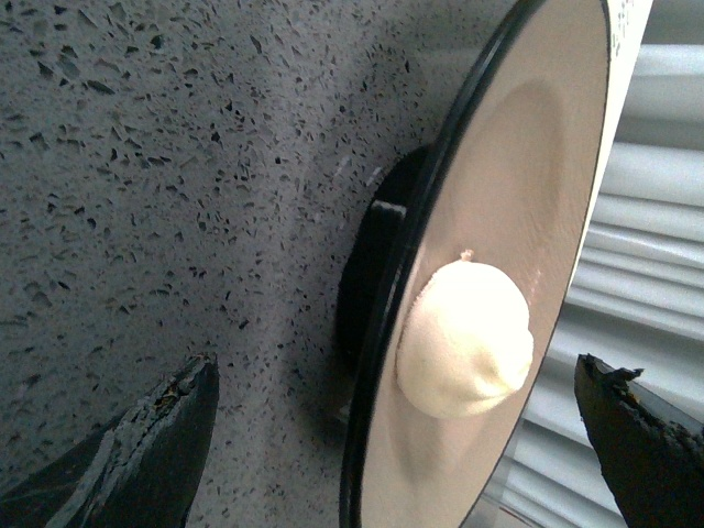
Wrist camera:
Which side of centre, right or left, is the only one the bun is absent from? Answer in JSON.
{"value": "left"}

In which direction, right or left, would the bun travel across the frame if it were taken away from the middle? Answer in JSON.
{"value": "right"}

